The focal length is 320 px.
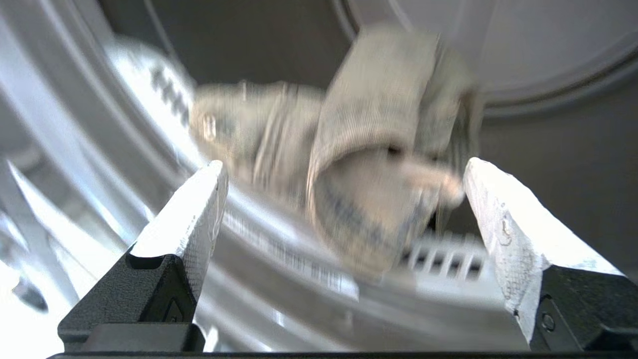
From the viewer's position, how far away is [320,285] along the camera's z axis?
0.726 feet

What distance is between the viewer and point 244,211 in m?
0.237

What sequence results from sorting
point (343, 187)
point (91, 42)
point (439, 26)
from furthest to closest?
1. point (439, 26)
2. point (91, 42)
3. point (343, 187)

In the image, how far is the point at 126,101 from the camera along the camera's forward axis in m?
0.226

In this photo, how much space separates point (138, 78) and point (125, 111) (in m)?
0.025

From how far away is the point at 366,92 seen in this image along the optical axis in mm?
169

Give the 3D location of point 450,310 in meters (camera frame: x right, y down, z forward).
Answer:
(0.072, 0.073, 0.180)

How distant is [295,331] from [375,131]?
17.0cm

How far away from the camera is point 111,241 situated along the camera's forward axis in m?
0.262

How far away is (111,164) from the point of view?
25.3 centimetres

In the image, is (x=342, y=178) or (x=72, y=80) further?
(x=72, y=80)

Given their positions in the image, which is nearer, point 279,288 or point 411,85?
point 411,85

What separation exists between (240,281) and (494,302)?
0.572ft

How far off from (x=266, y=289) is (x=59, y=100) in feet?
0.679

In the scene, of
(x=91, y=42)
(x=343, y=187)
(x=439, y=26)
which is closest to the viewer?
(x=343, y=187)

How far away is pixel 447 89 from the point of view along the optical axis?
0.797 feet

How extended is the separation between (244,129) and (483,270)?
16.4cm

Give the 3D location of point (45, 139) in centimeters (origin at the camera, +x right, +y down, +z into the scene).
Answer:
(-21.3, -3.0, 25.0)

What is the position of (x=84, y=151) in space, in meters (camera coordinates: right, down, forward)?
(-0.185, -0.022, 0.254)

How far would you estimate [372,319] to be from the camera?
20.9cm

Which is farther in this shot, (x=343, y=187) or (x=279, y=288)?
(x=279, y=288)

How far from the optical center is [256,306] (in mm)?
255

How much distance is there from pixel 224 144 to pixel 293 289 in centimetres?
11.1
